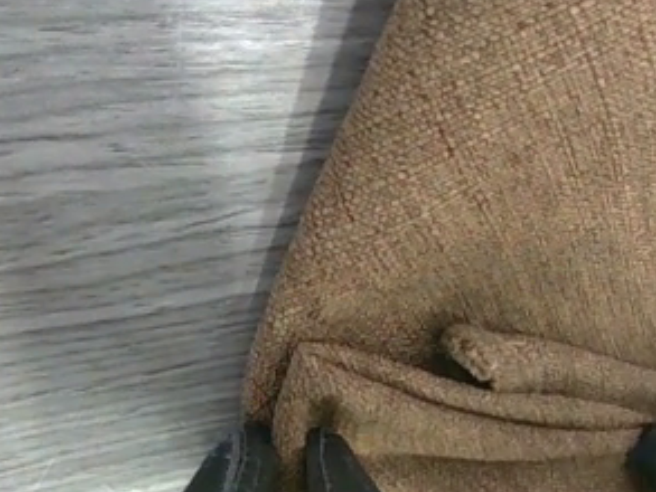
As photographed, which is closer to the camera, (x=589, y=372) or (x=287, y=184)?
(x=287, y=184)

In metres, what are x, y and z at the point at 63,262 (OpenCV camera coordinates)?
(-0.038, 0.002, 0.125)

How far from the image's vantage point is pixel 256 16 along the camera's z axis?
0.122 meters

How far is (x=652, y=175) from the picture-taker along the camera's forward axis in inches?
6.38

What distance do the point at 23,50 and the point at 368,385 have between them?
76 millimetres

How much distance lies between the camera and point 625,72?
0.490 ft

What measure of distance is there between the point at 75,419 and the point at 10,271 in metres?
0.028

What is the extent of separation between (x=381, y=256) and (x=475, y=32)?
37 millimetres

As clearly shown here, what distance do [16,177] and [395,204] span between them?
0.057 metres

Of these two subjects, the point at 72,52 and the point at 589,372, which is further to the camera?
the point at 589,372

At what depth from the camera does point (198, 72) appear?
12.2cm

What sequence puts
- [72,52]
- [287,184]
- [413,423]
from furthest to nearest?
[413,423] → [287,184] → [72,52]

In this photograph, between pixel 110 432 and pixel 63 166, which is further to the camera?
pixel 110 432

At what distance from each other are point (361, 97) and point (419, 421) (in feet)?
0.197

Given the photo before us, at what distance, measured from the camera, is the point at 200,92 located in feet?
0.404

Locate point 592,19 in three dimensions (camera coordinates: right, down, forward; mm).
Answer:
(41, -35, 142)

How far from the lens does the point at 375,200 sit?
0.139 meters

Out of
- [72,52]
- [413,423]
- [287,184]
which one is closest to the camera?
[72,52]

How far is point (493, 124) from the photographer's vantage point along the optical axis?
0.469ft

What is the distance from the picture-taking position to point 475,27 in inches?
5.30

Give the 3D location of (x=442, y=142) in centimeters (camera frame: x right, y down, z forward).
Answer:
(1.8, -1.6, 14.0)

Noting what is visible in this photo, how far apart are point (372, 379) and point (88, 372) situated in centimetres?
4.8

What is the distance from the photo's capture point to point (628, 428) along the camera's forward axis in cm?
18.2
